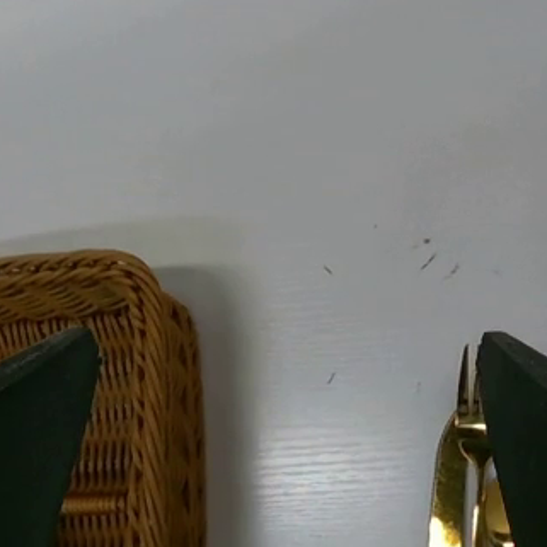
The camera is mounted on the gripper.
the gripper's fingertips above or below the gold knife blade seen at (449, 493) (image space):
above
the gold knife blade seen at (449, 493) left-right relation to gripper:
right
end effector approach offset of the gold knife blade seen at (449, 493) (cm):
3.9
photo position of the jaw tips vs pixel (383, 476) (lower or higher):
higher
